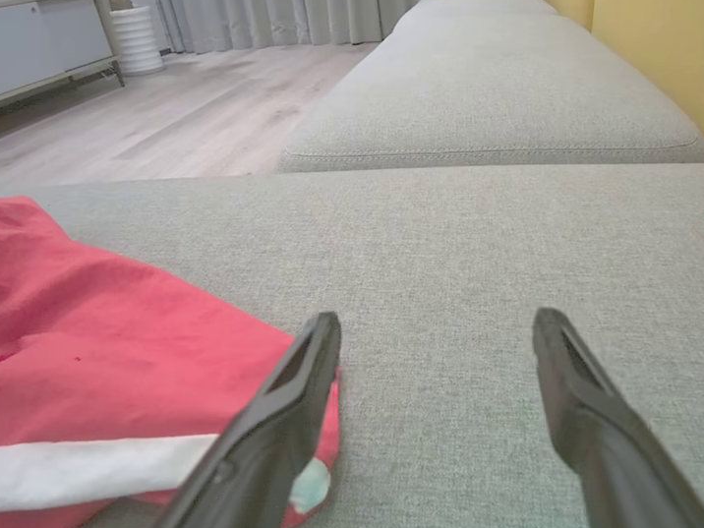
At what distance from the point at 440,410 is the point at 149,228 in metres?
0.257

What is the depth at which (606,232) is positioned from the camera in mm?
275

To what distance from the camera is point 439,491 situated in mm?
160

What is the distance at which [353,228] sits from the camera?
316 millimetres

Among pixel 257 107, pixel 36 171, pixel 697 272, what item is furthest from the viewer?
pixel 257 107

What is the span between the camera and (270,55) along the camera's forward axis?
3457 millimetres

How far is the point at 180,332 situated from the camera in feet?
0.739

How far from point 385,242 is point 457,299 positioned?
72mm

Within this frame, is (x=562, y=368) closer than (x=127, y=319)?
Yes

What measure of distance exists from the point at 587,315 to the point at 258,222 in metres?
0.222

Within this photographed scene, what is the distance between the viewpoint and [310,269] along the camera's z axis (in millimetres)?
279

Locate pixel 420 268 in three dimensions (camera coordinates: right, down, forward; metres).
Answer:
(0.038, 0.003, 0.265)

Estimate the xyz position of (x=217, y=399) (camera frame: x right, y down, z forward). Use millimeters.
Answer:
(-47, 49, 179)

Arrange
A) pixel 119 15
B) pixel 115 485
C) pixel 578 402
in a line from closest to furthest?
pixel 578 402 → pixel 115 485 → pixel 119 15

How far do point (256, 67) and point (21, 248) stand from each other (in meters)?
3.118

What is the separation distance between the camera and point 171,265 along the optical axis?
0.305m

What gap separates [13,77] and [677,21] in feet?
8.542

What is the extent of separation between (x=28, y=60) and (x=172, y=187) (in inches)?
98.20

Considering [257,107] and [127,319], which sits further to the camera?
[257,107]

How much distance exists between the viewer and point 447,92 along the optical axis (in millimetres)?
666

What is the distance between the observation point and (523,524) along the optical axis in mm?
146

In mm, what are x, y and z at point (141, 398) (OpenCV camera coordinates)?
(-71, 46, 176)
